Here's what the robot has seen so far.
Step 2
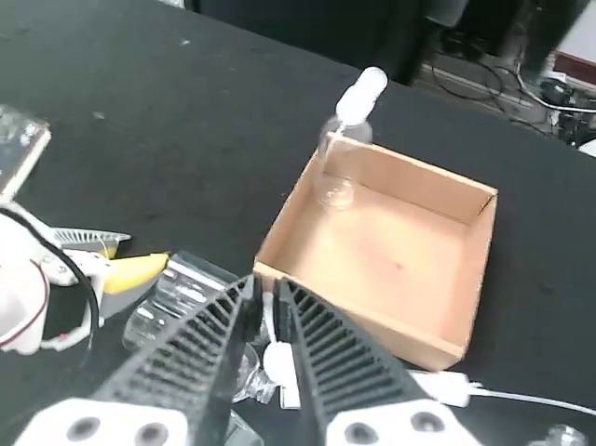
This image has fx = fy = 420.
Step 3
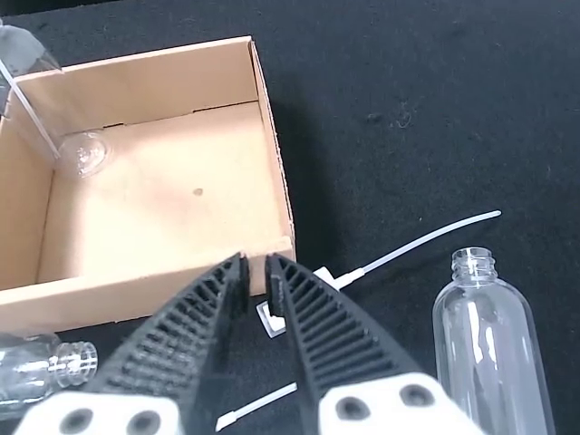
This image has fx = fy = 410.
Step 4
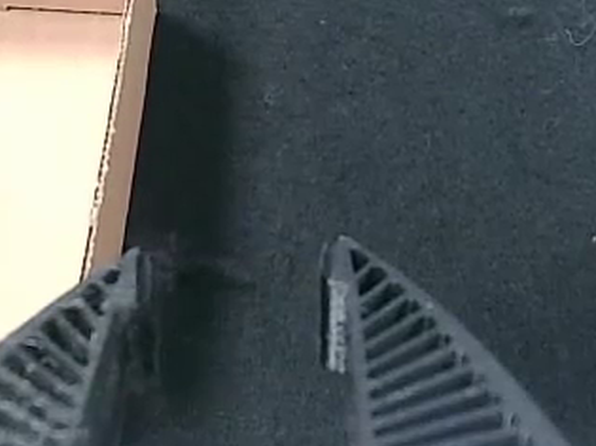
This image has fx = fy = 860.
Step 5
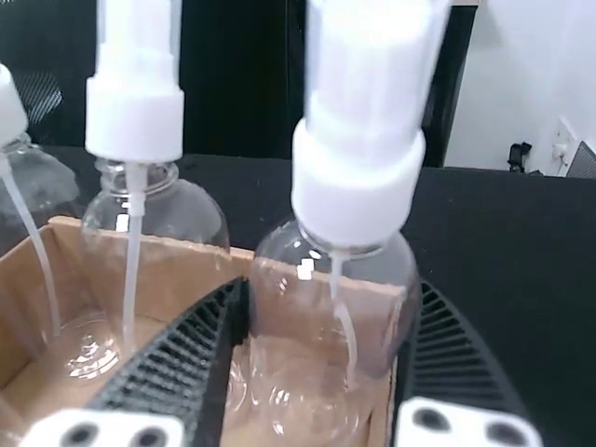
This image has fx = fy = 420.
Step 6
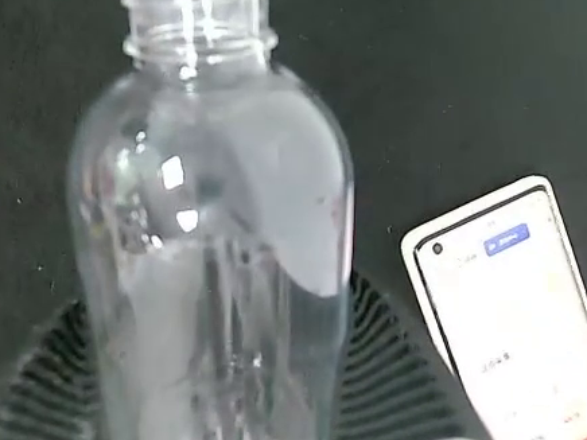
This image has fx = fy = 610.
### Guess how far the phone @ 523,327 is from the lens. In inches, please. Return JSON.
{"result_in": 10.7}

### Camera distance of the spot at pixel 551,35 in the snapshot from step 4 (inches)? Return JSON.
{"result_in": 11.2}

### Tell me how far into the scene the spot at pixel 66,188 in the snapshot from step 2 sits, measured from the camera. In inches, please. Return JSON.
{"result_in": 15.6}

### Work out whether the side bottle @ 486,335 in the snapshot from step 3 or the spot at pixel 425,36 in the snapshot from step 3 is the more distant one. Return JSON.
{"result": "spot at pixel 425,36 in the snapshot from step 3"}

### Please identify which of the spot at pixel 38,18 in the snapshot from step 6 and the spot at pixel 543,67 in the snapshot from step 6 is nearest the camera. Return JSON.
{"result": "spot at pixel 38,18 in the snapshot from step 6"}

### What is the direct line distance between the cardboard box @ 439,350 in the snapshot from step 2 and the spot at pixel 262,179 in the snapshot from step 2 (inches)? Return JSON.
{"result_in": 8.4}

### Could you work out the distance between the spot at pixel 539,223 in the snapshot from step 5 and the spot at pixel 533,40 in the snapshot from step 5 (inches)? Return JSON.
{"result_in": 50.6}

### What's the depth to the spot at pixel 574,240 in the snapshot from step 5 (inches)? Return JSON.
{"result_in": 9.1}

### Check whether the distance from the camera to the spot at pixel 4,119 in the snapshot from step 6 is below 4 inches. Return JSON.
{"result": false}

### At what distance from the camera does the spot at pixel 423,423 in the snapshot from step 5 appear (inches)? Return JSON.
{"result_in": 3.0}

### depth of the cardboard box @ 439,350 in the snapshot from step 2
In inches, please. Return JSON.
{"result_in": 11.8}

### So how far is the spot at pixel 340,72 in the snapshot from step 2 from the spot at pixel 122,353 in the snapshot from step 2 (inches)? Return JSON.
{"result_in": 14.3}

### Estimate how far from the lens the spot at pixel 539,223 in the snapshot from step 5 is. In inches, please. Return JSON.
{"result_in": 9.6}

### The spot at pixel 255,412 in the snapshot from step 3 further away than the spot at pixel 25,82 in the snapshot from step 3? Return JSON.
{"result": false}

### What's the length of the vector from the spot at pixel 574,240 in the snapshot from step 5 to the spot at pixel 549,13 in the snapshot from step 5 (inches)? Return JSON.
{"result_in": 50.1}

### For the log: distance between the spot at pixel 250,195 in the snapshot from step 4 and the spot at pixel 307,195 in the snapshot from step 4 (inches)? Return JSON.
{"result_in": 0.7}

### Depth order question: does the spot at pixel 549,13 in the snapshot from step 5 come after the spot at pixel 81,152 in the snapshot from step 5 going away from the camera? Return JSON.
{"result": true}

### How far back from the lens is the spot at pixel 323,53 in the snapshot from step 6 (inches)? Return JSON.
{"result_in": 9.3}

